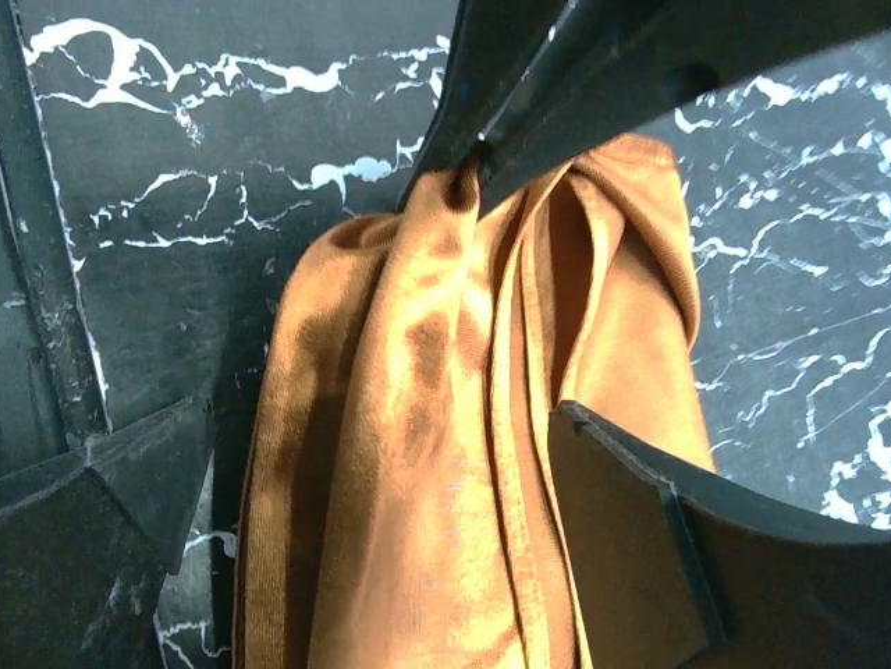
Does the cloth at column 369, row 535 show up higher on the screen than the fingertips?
No.
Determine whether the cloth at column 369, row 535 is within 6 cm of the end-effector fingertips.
Yes.
